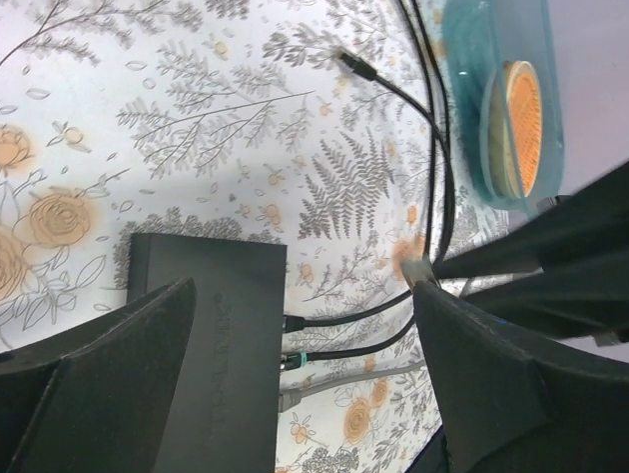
**Depth reading at pixel (605, 127)?
1. 0.63 metres
2. 0.92 metres**
1. 0.63 metres

**Please determine how far apart pixel (72, 409) and pixel (205, 55) are.
1. 0.47 metres
2. 0.12 metres
3. 0.24 metres**
3. 0.24 metres

**Please estimate how far pixel (182, 344) lies from pixel (605, 127).
1. 1.19 metres
2. 3.04 metres
3. 1.90 metres
4. 0.75 metres**
4. 0.75 metres

